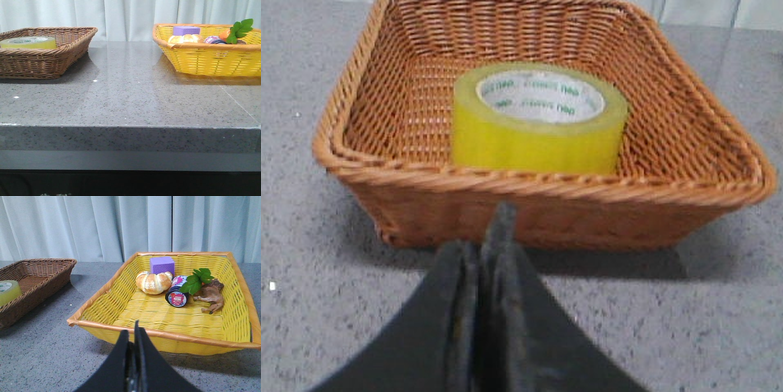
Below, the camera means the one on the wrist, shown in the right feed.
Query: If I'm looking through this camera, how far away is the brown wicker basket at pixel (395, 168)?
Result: 29.3 centimeters.
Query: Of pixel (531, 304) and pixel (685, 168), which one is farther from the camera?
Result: Looks like pixel (685, 168).
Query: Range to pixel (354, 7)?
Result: The depth is 71.6 centimeters.
